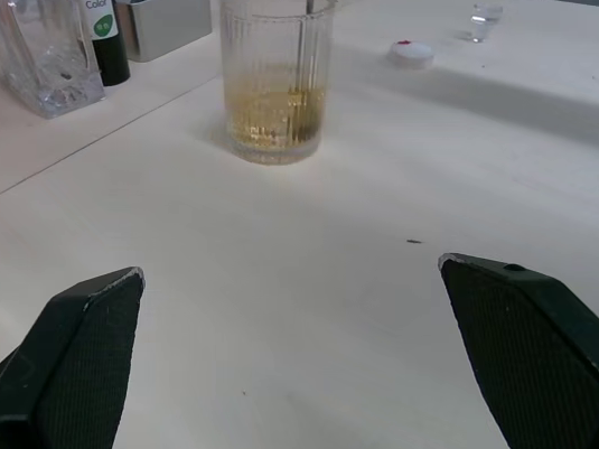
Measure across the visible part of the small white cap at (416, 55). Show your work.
Physical span ~ 4.0 cm
Edge pixels: (390, 52), (433, 57)
Apparent span = sqrt((433 - 390)**2 + (57 - 52)**2) = 43 px
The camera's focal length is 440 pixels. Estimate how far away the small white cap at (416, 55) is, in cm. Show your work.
Depth = focal length * physical span / apparent span = 440 * 4.0 / 43 = 40.9 cm
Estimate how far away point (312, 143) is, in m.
0.305
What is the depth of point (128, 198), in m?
0.281
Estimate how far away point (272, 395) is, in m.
0.180
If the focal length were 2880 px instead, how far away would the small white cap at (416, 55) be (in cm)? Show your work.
Depth = focal length * physical span / apparent span = 2880 * 4.0 / 43 = 267.9 cm
